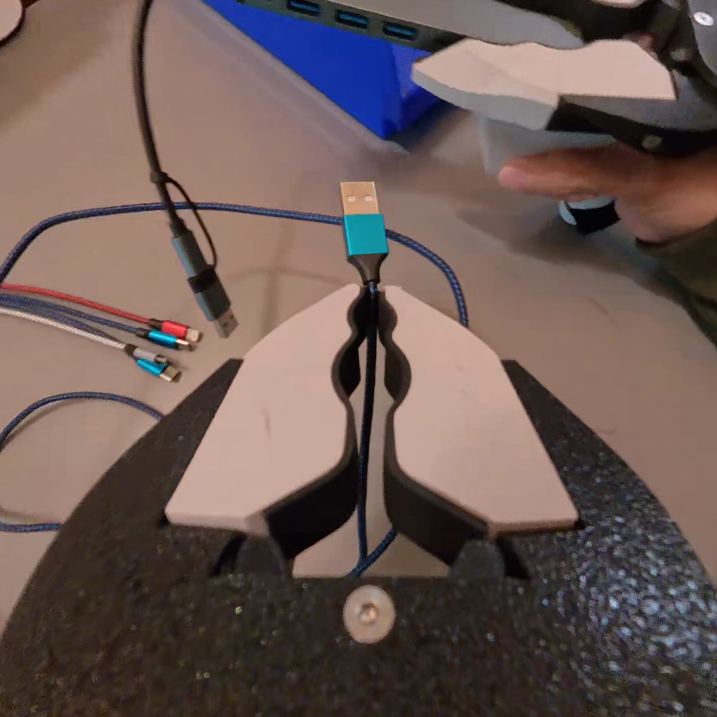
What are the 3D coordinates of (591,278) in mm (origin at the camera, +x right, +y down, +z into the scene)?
(144, -51, 249)

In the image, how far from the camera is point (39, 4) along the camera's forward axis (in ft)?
0.995

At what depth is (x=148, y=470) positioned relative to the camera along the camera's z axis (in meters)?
0.073

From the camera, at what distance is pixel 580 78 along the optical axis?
0.139 meters

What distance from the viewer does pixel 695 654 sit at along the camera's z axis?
5.1 cm

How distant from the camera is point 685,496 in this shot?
224mm

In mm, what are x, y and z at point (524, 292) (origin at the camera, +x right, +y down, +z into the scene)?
(101, -42, 249)

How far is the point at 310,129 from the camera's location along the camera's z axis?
0.276 metres

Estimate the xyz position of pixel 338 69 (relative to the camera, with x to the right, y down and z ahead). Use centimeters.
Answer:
(-1.1, -17.7, 24.0)

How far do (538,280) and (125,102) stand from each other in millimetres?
303

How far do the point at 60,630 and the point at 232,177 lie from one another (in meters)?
0.268

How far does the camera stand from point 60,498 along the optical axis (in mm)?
233

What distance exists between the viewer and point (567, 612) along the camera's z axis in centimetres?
5.1

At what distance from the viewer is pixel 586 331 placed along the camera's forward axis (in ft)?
0.796

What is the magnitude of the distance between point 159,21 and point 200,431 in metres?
0.364
